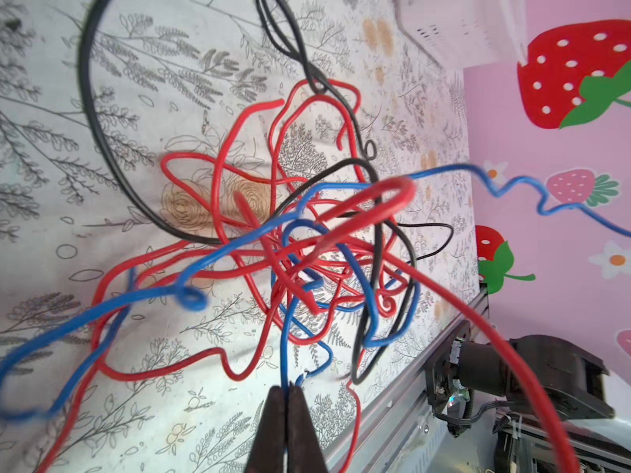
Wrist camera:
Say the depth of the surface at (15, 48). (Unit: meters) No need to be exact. 0.09 m
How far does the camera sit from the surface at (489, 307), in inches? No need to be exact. 27 in
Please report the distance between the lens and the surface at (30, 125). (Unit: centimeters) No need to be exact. 9 cm
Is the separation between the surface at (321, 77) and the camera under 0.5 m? Yes
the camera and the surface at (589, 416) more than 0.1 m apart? Yes
